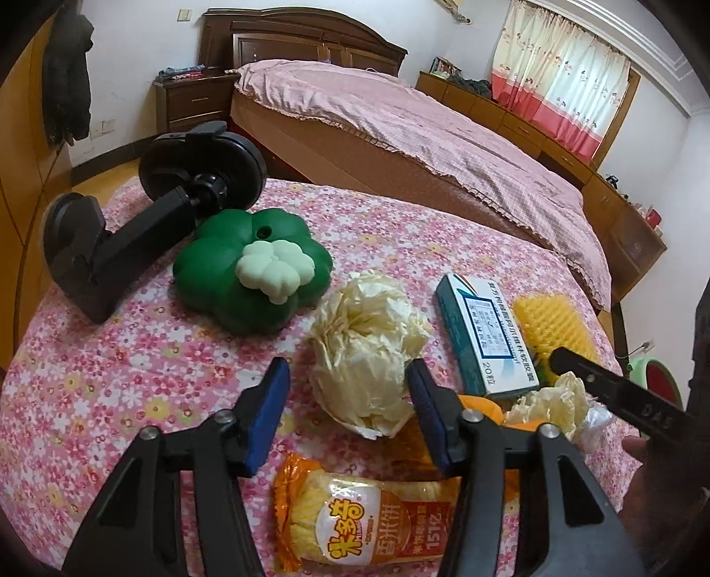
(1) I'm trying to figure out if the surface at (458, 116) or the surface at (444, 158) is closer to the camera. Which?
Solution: the surface at (444, 158)
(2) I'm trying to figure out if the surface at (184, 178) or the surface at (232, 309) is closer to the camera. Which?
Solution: the surface at (232, 309)
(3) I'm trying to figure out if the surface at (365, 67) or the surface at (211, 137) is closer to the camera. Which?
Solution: the surface at (211, 137)
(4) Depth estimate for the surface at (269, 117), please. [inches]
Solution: 40.6 inches
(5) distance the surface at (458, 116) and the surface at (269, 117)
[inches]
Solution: 56.8 inches
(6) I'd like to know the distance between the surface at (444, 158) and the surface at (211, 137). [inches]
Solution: 30.5 inches
